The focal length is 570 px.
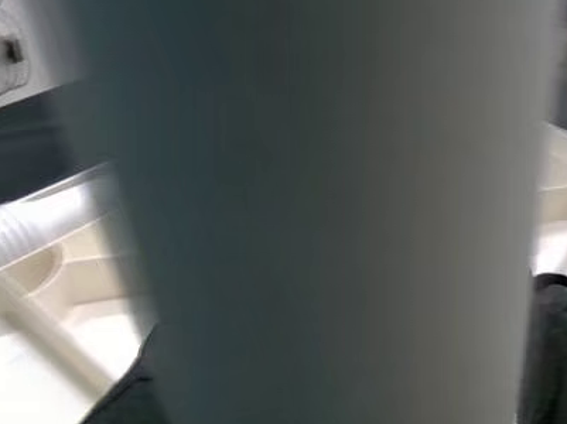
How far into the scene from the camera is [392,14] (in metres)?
0.042

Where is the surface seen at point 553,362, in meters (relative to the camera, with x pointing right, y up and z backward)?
(0.036, -0.020, -0.074)

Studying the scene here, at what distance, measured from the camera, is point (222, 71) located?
46 mm

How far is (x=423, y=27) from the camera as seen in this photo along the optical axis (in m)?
0.043

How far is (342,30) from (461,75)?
1.0cm

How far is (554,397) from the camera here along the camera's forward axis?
2.87 inches

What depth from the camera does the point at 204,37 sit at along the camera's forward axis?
0.045 meters

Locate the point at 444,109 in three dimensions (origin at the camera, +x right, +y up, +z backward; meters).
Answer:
(0.013, 0.008, -0.046)

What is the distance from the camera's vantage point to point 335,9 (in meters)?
0.042

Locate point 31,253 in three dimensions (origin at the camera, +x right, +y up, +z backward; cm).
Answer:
(-14.5, -2.4, -34.0)

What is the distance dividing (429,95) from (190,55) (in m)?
0.019

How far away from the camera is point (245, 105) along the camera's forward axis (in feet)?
0.152

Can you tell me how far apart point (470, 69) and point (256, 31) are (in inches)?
0.67

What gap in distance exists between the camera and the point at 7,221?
1.104 ft

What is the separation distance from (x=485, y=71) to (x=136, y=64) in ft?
0.093

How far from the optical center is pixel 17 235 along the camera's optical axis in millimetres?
337
